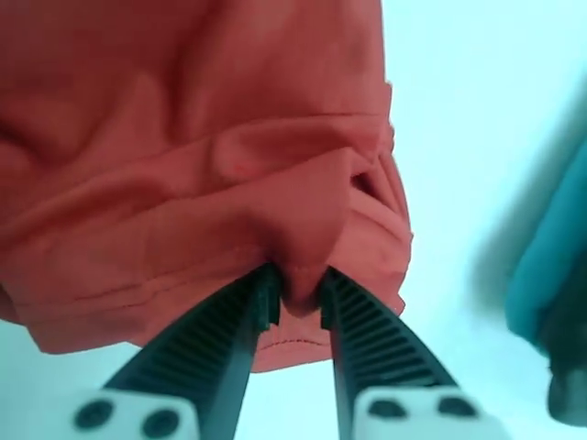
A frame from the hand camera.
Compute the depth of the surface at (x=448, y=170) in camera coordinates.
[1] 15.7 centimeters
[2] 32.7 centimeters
[1] 15.7 centimeters
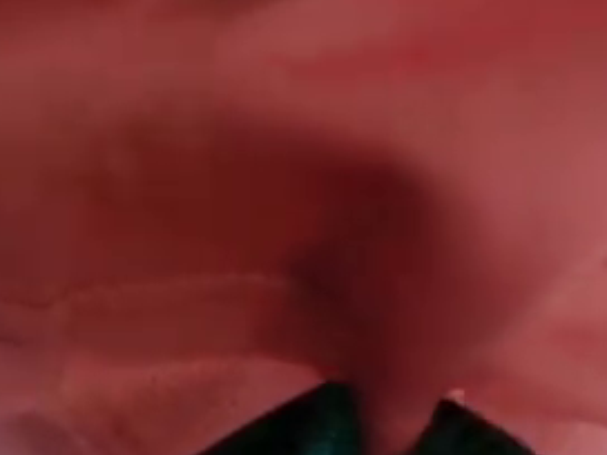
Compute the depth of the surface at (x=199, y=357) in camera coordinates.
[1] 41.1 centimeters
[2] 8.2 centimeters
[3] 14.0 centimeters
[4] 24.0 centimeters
[3] 14.0 centimeters
